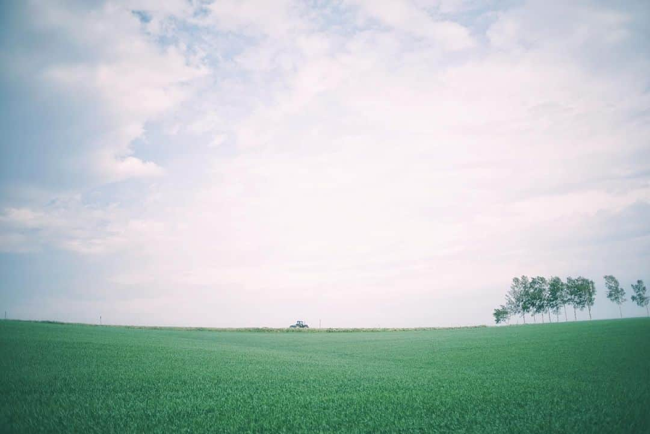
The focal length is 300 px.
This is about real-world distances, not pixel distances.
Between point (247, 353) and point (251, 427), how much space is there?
16.7 m

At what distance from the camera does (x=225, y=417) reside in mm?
7094

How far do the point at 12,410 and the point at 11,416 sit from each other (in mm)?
459

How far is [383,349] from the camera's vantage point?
28.2 m

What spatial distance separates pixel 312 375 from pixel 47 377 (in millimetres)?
9431

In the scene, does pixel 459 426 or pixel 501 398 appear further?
pixel 501 398

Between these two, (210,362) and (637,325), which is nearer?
(210,362)

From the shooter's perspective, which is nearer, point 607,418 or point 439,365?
point 607,418

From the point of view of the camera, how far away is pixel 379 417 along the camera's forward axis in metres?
7.25

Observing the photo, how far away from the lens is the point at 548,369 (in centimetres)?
1379

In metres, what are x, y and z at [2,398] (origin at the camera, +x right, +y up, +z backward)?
(-8.53, -4.80, -7.99)

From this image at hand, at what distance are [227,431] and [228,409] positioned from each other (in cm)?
151

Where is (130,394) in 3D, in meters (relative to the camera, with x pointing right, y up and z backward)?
(-5.66, -5.18, -8.83)

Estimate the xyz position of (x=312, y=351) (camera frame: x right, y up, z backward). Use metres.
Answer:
(-1.12, -12.23, -27.45)

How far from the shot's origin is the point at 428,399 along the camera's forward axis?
857 cm

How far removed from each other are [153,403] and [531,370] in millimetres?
15297

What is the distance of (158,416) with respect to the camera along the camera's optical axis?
7074 millimetres

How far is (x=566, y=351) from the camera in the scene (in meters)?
19.7

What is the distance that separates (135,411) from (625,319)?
90371 millimetres

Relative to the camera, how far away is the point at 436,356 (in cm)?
2120

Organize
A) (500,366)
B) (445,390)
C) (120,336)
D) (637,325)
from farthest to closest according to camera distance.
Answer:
(637,325) > (120,336) > (500,366) > (445,390)

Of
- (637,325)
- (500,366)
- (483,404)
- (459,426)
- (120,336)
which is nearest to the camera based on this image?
(459,426)

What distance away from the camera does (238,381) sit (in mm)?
11234
